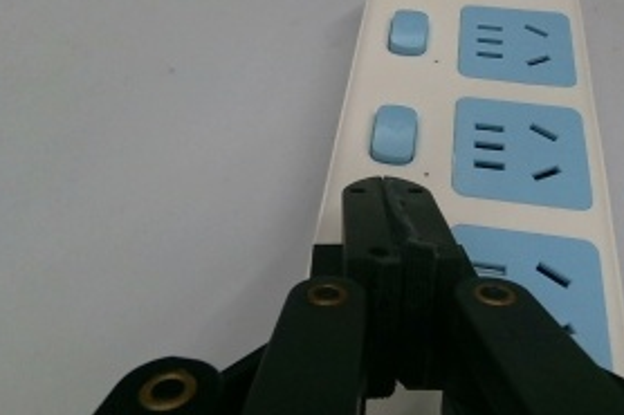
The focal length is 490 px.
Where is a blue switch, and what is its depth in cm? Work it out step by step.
Position in the image: (396, 117)
Opposite edges: (373, 135), (416, 135)
Span in pixels = 416 - 373 = 43 px
True span ≈ 1.1 cm
Depth = focal length * true span / span in pixels = 490 * 1.1 / 43 = 12.5 cm
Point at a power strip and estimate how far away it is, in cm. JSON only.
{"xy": [468, 113], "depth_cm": 13.6}
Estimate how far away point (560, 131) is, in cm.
13.2
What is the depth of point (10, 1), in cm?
21.2
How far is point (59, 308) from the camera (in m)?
0.138
